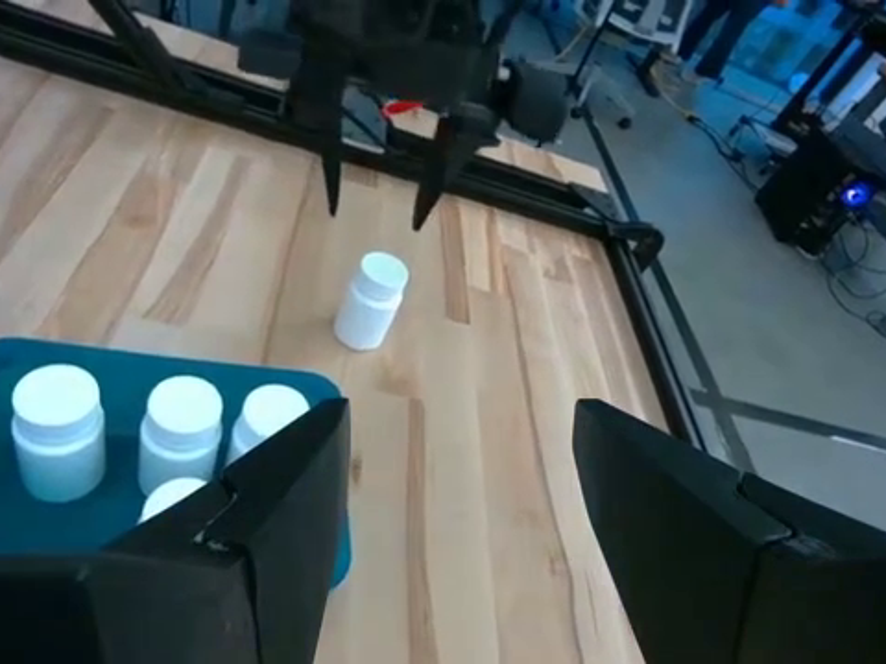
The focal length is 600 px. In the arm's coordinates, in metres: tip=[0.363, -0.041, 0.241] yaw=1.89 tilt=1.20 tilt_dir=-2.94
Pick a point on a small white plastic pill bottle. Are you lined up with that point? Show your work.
Small white plastic pill bottle: pixel (59, 445)
Going straight down, the gripper lands: below the picture
Error right in the picture ≈ -0.131 m
Error up in the picture ≈ 0.102 m
Picture right, in the arm's axes = (cos(yaw), sin(yaw)) = (cos(1.89), sin(1.89)) = (-0.314, 0.949)
Picture up, in the arm's axes = (-sin(yaw), cos(yaw)) = (-0.949, -0.314)
Move = error right × picture right + error up × picture up = -0.131 × (-0.314, 0.949) + 0.102 × (-0.949, -0.314) = (-0.056, -0.156) m
Target = tip + move = (0.363, -0.041) + (-0.056, -0.156) = (0.307, -0.197) m
Distance to move = √((-0.056)² + (-0.156)²) = 0.166 m
Lined up (within 0.02 m)? 0.166 ≥ 0.02, so no
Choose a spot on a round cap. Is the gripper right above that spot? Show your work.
Round cap: pixel (383, 275)
Going straight down, the gripper lands: below the picture
Error right in the picture ≈ 0.016 m
Error up in the picture ≈ 0.272 m
Picture right, in the arm's axes = (cos(yaw), sin(yaw)) = (cos(1.89), sin(1.89)) = (-0.314, 0.949)
Picture up, in the arm's axes = (-sin(yaw), cos(yaw)) = (-0.949, -0.314)
Move = error right × picture right + error up × picture up = 0.016 × (-0.314, 0.949) + 0.272 × (-0.949, -0.314) = (-0.263, -0.070) m
Target = tip + move = (0.363, -0.041) + (-0.263, -0.070) = (0.100, -0.111) m
Distance to move = √((-0.263)² + (-0.070)²) = 0.272 m
Lined up (within 0.02 m)? 0.272 ≥ 0.02, so no
